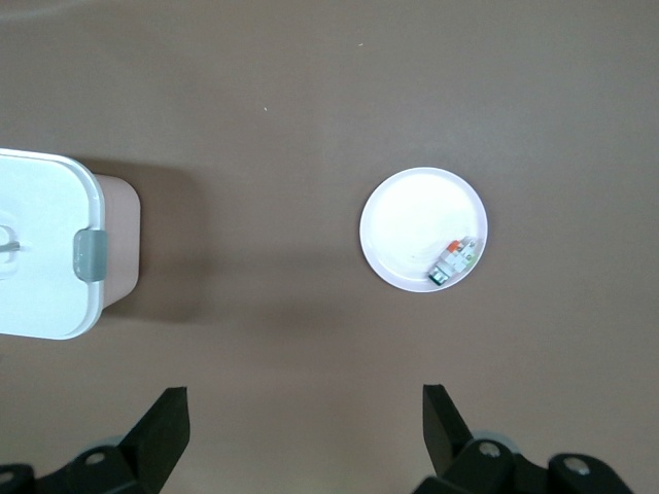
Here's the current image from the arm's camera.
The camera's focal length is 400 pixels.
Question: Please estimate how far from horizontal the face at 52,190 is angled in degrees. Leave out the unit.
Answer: 2

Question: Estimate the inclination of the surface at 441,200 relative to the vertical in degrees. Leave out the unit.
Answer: 86

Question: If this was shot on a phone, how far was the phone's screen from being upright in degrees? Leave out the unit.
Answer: 81

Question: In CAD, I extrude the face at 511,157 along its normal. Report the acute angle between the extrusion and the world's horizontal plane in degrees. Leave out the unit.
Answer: 90

